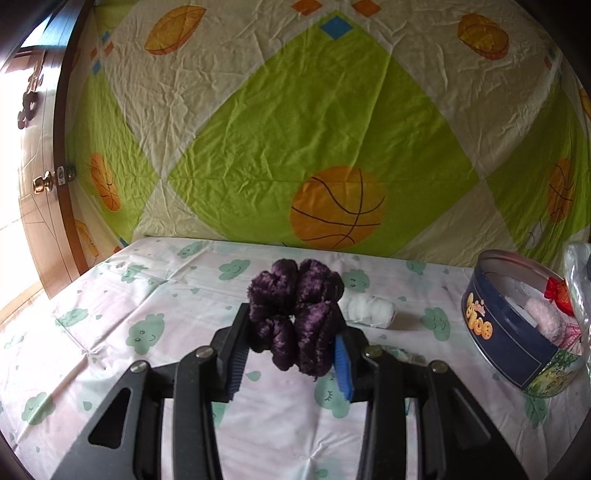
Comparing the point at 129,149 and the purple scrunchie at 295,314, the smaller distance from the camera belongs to the purple scrunchie at 295,314.
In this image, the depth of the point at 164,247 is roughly 422mm.
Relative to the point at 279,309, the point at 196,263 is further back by 259mm.
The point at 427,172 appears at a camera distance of 279mm.
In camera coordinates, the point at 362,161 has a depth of 291mm.
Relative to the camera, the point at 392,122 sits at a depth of 253mm.
